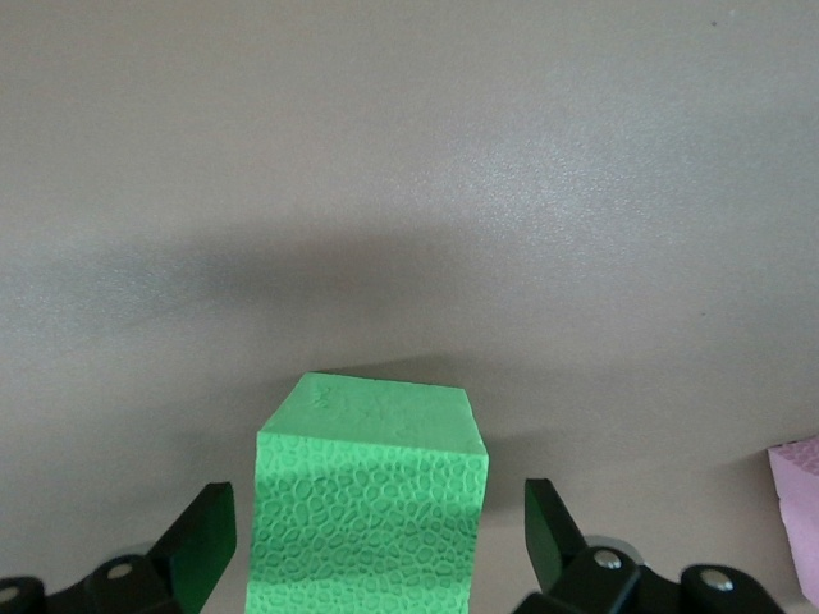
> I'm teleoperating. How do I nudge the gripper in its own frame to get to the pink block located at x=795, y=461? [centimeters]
14.6 cm right, 0.5 cm up, 0.9 cm forward
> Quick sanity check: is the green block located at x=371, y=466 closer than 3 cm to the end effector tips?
Nope
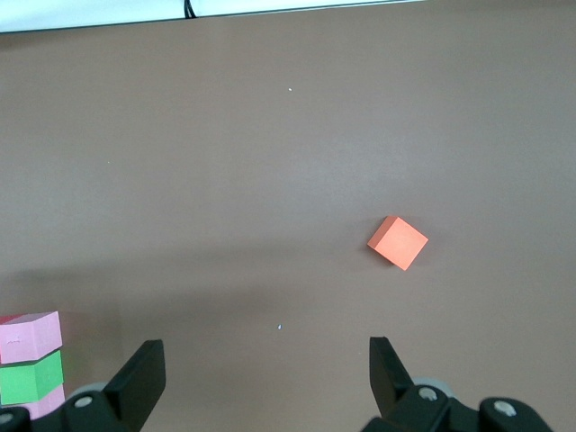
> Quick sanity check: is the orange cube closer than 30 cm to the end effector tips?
Nope
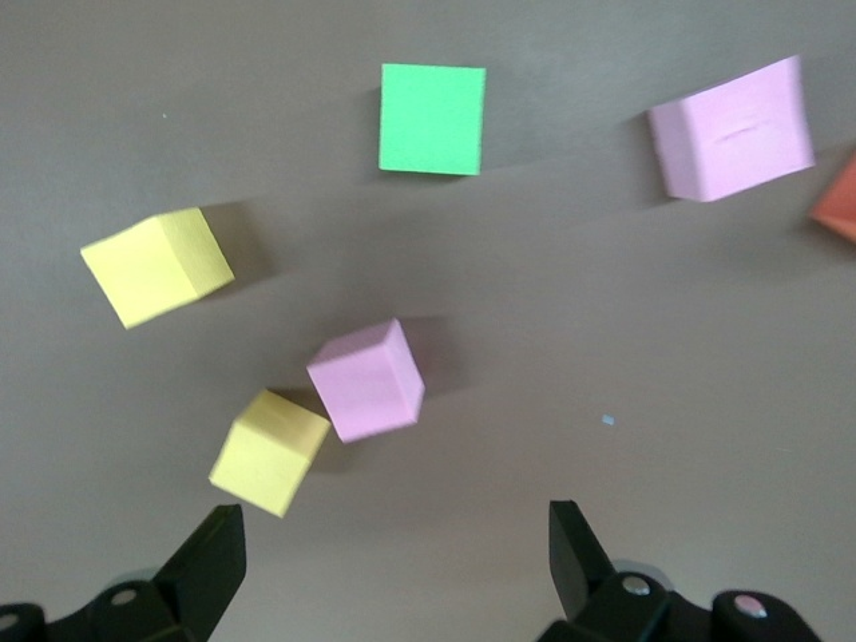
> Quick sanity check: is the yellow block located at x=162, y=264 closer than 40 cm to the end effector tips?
Yep
